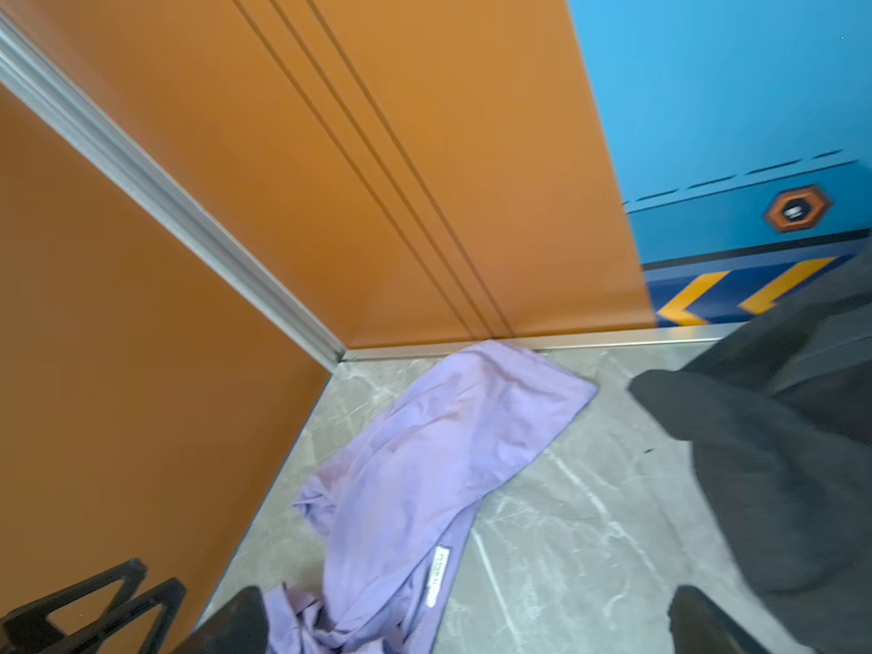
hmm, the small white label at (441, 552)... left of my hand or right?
left
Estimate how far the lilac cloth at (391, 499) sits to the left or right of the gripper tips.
left: 8.9 cm
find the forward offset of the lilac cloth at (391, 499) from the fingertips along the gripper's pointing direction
about 33.1 cm
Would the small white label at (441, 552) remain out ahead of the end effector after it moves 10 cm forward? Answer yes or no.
yes
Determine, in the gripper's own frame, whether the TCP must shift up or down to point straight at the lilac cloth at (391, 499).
down
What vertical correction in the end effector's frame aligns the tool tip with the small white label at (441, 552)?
down: 29.3 cm
